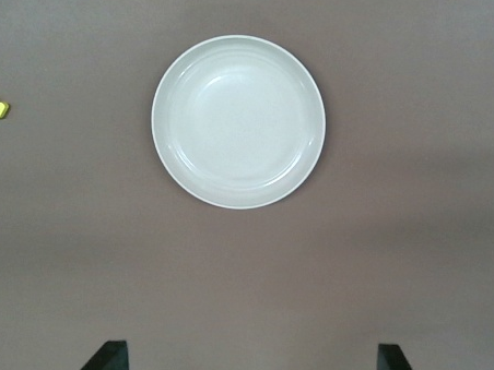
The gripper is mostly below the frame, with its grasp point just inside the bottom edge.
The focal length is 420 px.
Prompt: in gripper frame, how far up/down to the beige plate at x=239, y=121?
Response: 0.112 m up

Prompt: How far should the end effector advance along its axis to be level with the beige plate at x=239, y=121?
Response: ~0.355 m

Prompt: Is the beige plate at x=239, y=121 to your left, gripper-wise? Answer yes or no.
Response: yes

